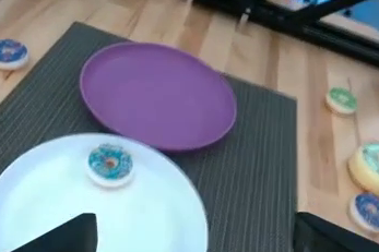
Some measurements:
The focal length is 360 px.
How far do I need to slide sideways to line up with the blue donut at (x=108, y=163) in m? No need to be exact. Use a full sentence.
The TCP must translate sideways to align with the blue donut at (x=108, y=163), by 0.07 m left.
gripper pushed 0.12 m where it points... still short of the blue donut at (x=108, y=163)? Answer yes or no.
Yes.
